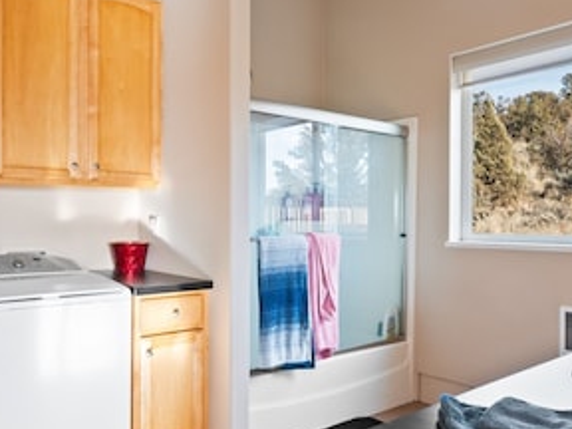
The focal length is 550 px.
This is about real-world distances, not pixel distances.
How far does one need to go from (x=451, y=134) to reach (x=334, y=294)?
116cm

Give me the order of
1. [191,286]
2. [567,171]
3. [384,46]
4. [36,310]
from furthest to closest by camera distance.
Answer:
1. [384,46]
2. [567,171]
3. [191,286]
4. [36,310]

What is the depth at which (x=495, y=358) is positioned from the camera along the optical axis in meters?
3.06

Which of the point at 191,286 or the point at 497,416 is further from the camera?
the point at 191,286

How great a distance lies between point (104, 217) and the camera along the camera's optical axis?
2851 millimetres

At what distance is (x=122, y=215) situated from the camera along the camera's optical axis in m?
2.92

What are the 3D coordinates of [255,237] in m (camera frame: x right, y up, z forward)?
(-0.16, -0.12, 2.69)

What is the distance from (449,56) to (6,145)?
7.94ft

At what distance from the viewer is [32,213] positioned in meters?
2.62

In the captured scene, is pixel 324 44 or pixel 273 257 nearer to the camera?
pixel 273 257

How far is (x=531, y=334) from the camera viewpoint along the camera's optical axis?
2.93 m

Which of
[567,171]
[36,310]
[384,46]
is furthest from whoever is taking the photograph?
[384,46]

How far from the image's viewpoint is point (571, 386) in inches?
44.0

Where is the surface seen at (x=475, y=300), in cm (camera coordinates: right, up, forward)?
(105, -49, 317)

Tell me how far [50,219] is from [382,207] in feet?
6.24

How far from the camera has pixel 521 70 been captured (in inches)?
123

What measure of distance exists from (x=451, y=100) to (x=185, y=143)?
62.7 inches

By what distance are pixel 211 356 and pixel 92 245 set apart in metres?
0.90

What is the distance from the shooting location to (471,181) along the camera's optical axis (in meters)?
3.31

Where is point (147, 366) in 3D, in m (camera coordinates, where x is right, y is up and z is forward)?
(-0.60, -0.65, 2.28)

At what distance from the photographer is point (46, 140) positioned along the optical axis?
238cm

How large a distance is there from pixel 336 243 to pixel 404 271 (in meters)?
0.67

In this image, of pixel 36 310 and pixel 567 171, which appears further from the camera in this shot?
pixel 567 171
